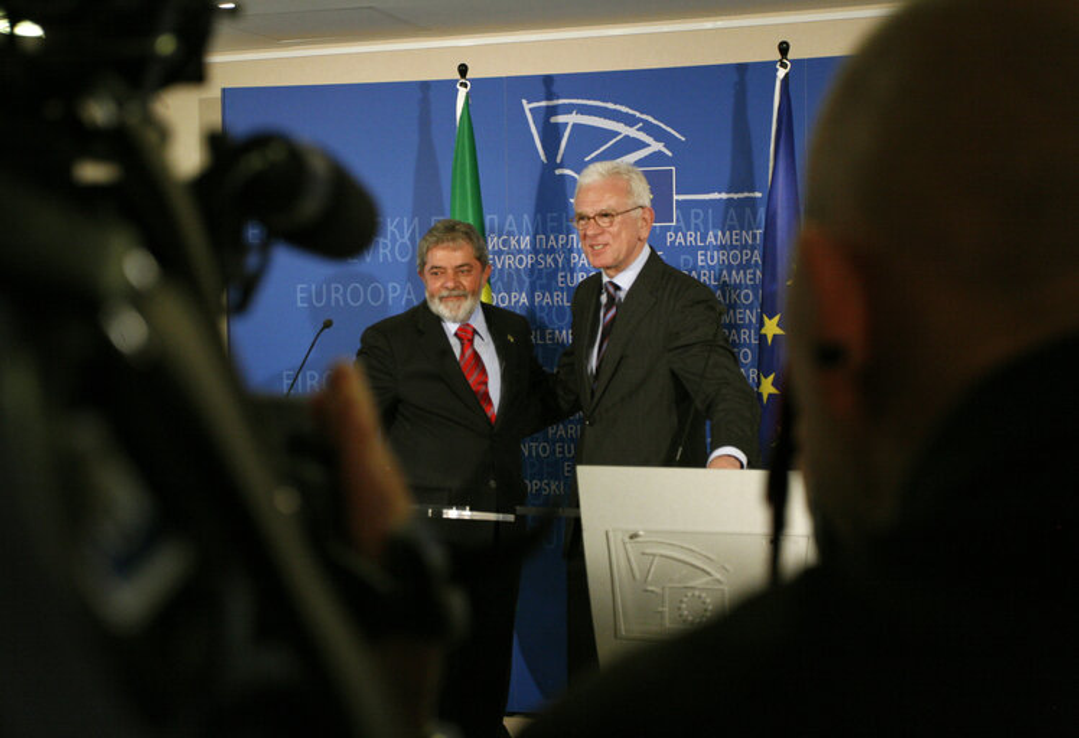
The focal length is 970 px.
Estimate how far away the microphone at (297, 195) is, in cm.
46.6
